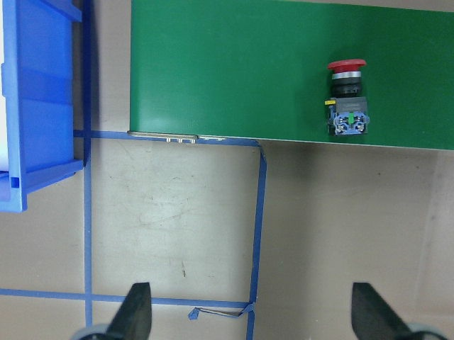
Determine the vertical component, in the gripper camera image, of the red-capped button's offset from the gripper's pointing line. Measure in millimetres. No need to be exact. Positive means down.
-148
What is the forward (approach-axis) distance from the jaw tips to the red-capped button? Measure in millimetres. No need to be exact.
209
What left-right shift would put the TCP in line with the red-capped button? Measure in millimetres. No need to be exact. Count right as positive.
114
